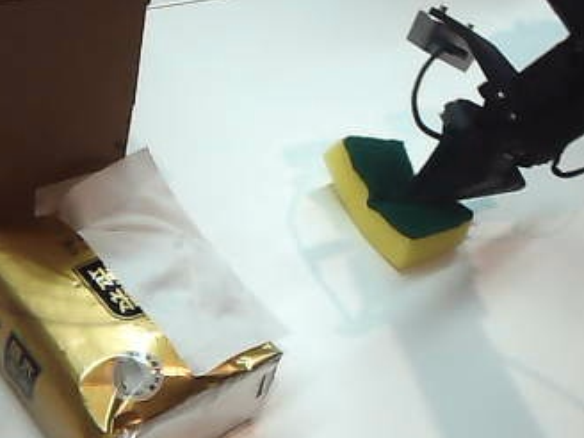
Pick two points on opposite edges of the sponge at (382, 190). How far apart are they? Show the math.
Real size ≈ 10.8 cm
Opposite edges: (336, 144), (443, 251)
Size in the image = √((443 - 336)² + (251 - 144)²) = 151 px
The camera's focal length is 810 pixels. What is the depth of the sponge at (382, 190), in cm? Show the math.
Distance from the camera = focal length × real size / size in the image = 810 × 10.8 / 151 = 57.9 cm
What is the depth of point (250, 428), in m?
0.43
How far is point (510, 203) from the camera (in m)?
0.66
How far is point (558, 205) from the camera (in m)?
0.68
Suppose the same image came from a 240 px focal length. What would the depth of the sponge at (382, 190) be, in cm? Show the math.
Distance from the camera = focal length × real size / size in the image = 240 × 10.8 / 151 = 17.2 cm
